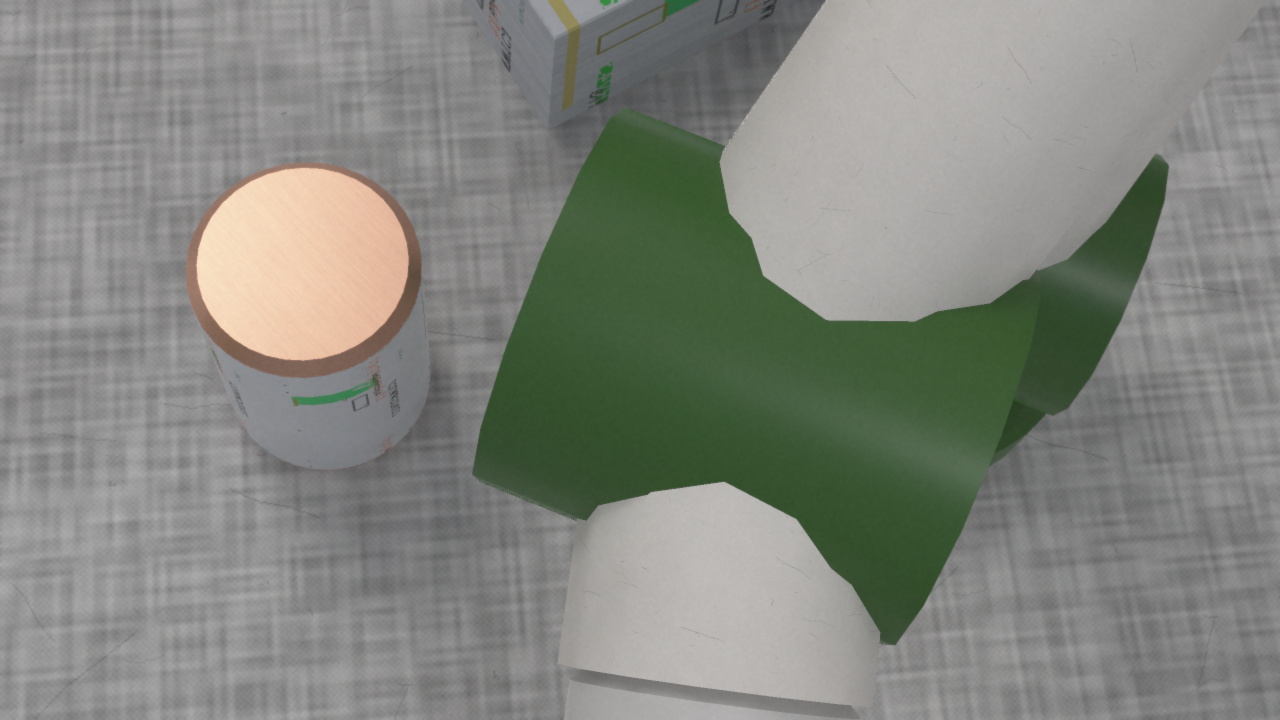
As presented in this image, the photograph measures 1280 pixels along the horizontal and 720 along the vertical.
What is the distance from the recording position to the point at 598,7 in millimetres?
639

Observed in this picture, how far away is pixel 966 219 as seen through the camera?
1.156 feet

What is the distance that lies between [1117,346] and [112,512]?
38.6 cm

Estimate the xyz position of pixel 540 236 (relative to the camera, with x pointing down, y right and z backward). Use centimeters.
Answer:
(-4.8, -3.9, -68.4)

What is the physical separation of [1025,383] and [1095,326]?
3.3cm

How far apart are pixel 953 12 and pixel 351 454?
1.132ft

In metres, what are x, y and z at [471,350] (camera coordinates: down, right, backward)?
(-0.004, -0.064, -0.665)

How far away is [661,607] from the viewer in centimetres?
36.3

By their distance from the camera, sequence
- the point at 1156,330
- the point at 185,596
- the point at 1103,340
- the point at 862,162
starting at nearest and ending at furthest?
the point at 862,162, the point at 1103,340, the point at 185,596, the point at 1156,330

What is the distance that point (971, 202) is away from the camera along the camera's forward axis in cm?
35.1

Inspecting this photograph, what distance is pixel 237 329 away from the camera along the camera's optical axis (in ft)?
1.786

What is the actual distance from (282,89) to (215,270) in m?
0.166

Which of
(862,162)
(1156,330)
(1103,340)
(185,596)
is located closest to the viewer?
(862,162)

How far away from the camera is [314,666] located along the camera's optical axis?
0.620 meters

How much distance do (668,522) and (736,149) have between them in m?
0.081

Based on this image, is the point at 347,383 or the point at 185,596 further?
the point at 185,596

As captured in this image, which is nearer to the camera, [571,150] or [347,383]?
[347,383]

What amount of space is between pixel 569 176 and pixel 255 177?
0.162m

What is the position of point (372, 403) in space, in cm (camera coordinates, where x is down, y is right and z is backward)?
(1.5, -9.0, -58.8)

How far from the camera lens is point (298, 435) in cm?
60.2

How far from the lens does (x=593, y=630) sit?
37.3 centimetres

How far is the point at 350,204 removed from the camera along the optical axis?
1.844 ft

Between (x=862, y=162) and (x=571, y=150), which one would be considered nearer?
(x=862, y=162)
